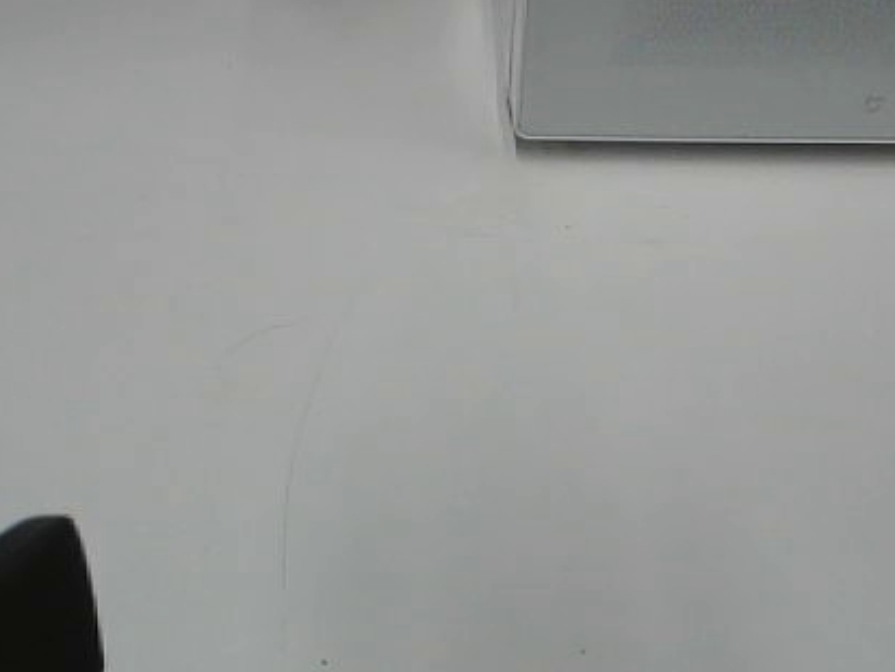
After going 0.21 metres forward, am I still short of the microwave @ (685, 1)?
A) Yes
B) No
A
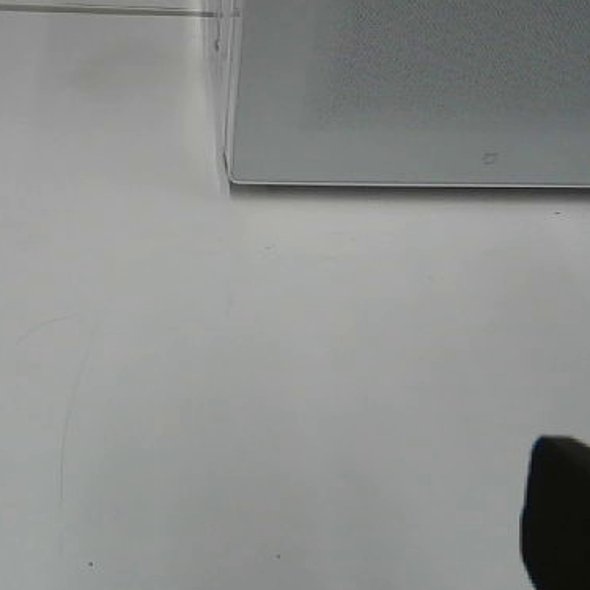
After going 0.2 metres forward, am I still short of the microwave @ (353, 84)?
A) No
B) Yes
B
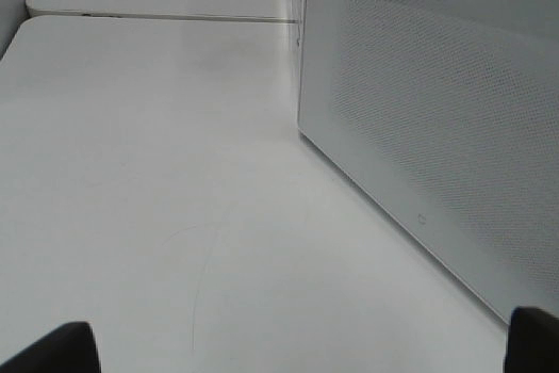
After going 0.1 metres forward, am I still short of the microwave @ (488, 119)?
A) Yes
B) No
A
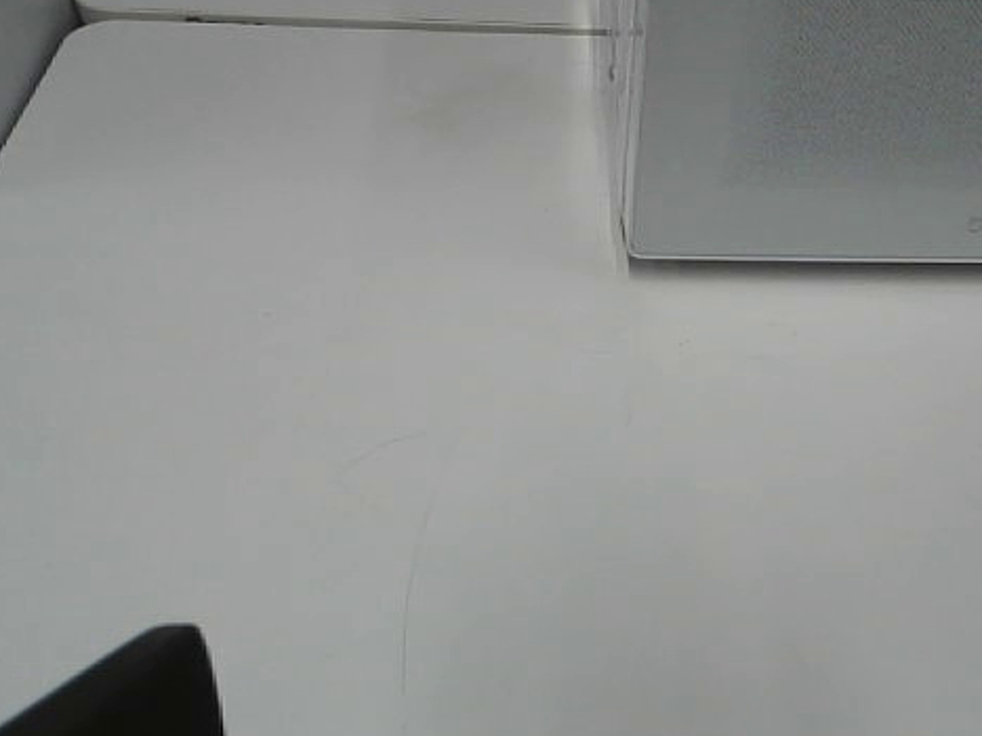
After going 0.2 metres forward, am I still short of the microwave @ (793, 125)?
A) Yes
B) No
A
